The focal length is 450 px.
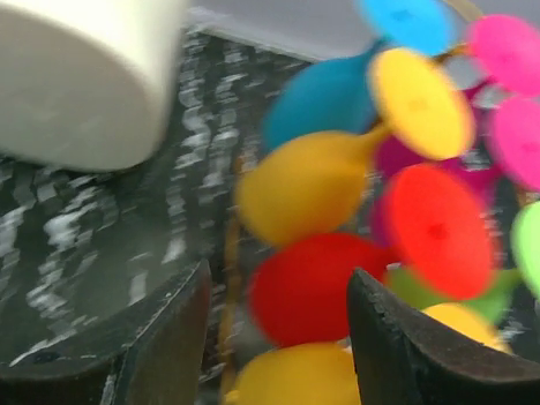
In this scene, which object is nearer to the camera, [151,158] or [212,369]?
[212,369]

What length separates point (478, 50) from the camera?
0.321 meters

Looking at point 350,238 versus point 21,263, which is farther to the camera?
point 21,263

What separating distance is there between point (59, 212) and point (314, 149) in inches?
13.10

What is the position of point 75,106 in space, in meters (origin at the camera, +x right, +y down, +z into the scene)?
(-0.173, -0.085, 0.409)

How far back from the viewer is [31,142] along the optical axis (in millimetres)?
475

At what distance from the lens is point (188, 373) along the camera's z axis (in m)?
0.119

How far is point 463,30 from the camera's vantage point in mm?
722

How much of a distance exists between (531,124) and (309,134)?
6.03 inches

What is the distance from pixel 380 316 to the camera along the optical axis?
9.8 centimetres

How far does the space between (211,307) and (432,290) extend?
34.9cm

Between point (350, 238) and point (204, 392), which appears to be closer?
point (350, 238)

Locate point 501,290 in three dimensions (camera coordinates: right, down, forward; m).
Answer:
(0.161, 0.061, 0.307)

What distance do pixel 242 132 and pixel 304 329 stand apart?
0.388 metres

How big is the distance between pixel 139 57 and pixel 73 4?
0.059 meters

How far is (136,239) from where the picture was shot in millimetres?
528

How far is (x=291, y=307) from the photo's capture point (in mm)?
307

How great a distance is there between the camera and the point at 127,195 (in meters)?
0.546

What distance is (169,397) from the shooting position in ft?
0.324

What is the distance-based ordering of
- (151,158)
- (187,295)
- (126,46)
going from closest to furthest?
(187,295), (126,46), (151,158)

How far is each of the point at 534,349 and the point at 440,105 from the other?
0.538 m

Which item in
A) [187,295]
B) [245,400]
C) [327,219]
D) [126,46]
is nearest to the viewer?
[187,295]

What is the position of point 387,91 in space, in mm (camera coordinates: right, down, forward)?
(66, -62, 254)
